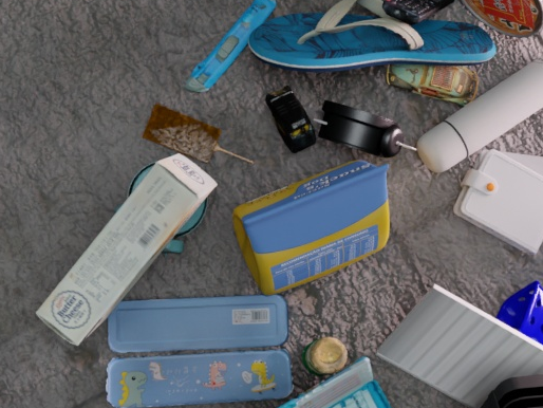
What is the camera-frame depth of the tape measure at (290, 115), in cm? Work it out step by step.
Edges: (276, 90), (306, 148)
True size across the line of sight ≈ 7.5 cm
Size in pixels = sqrt((306 - 276)^2 + (148 - 90)^2) = 65 px
Focal length ≈ 970 px
Depth = focal length * true size / size in pixels = 970 * 7.5 / 65 = 111.9 cm
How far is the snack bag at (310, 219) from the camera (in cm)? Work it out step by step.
Edges: (242, 253), (388, 194)
True size across the line of sight ≈ 16.9 cm
Size in pixels = sqrt((388 - 242)^2 + (253 - 194)^2) = 157 px
Depth = focal length * true size / size in pixels = 970 * 16.9 / 157 = 104.4 cm
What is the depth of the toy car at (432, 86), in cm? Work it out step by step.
Edges: (387, 83), (478, 86)
True size across the line of sight ≈ 10.8 cm
Size in pixels = sqrt((478 - 387)^2 + (86 - 83)^2) = 91 px
Depth = focal length * true size / size in pixels = 970 * 10.8 / 91 = 115.1 cm
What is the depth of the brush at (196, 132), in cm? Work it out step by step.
Edges: (148, 120), (253, 163)
True size across the line of sight ≈ 13.1 cm
Size in pixels = sqrt((253 - 148)^2 + (163 - 120)^2) = 113 px
Depth = focal length * true size / size in pixels = 970 * 13.1 / 113 = 112.5 cm
